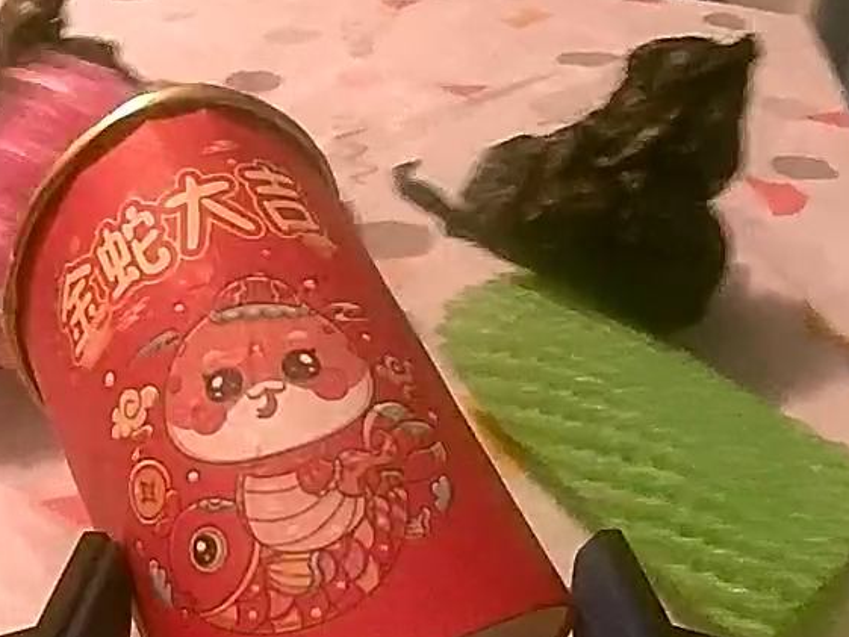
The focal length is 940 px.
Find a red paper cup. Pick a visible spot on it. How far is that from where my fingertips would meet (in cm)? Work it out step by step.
Where the fingertips would meet: pixel (356, 589), depth ≈ 12.9 cm
Red paper cup: pixel (342, 580), depth ≈ 9.5 cm
Ahead = object depth - fingertip depth = 9.5 - 12.9 = -3.4 cm
Right of the fingertips ≈ -0.2 cm
Down from the fingertips ≈ -1.1 cm
Straight-line distance = sqrt(ahead^2 + right^2 + down^2) = sqrt((-3.4)^2 + (-0.2)^2 + (-1.1)^2) = 3.6 cm
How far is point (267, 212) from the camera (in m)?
0.119
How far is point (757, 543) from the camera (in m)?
0.175
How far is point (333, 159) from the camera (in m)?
0.389
